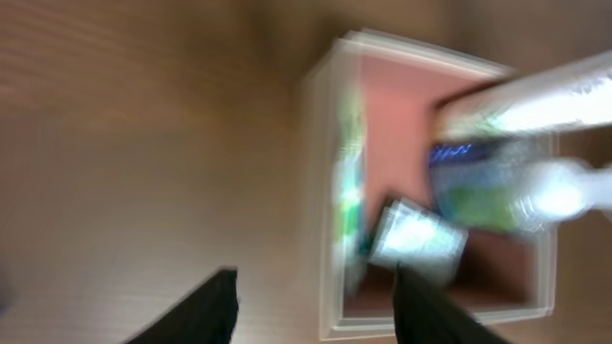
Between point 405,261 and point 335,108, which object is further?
point 405,261

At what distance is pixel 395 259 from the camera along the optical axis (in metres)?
0.279

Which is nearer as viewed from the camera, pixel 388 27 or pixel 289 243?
pixel 289 243

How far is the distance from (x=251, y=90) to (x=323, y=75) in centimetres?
6.6

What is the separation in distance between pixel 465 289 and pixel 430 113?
178 millimetres

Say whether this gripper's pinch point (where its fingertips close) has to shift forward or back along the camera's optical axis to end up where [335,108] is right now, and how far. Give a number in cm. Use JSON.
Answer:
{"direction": "forward", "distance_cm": 12.2}

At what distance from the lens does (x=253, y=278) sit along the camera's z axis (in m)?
0.267

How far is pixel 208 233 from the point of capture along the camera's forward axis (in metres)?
0.258

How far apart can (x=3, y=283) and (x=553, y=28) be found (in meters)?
0.622

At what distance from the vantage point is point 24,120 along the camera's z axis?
22.3 centimetres

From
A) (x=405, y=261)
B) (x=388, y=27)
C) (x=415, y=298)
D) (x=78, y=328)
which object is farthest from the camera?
(x=388, y=27)

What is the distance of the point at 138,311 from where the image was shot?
0.782 ft

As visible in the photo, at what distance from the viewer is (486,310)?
0.785ft

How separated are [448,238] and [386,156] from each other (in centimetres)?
9.9

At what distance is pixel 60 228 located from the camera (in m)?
0.226

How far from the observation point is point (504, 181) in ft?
0.778

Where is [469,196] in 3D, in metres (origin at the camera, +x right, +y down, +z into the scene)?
(0.141, 0.021, 0.270)

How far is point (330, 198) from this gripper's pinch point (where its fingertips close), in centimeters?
11.5

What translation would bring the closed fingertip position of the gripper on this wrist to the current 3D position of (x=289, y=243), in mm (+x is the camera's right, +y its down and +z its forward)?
(-16, 29, 183)

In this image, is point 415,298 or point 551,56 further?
point 551,56

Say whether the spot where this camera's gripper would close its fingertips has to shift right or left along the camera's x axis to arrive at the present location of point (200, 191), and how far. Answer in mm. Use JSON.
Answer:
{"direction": "left", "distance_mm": 89}

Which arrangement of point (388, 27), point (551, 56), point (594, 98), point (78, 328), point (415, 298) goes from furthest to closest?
1. point (551, 56)
2. point (388, 27)
3. point (78, 328)
4. point (594, 98)
5. point (415, 298)

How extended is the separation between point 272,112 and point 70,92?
15.5 centimetres

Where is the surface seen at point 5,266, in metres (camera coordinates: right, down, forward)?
(-0.211, 0.065, 0.215)

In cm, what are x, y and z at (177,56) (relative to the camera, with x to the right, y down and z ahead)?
(-10.9, -9.7, 25.8)

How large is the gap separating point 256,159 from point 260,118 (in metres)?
0.036

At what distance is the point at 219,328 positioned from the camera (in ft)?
0.275
